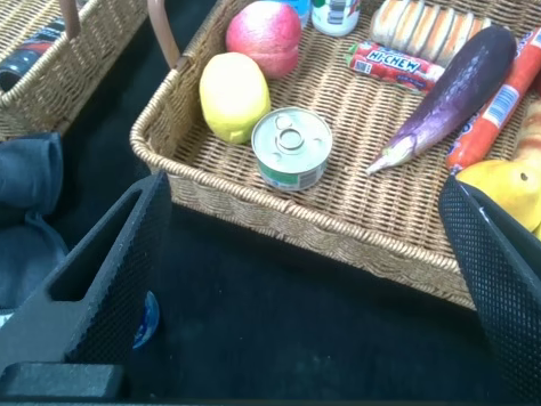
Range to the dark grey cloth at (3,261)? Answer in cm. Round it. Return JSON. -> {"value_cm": 30}
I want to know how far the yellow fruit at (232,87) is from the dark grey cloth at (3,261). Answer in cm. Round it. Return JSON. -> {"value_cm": 24}
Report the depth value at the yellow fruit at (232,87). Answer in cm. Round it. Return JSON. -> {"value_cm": 31}
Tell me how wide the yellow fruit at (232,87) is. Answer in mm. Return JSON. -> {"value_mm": 58}
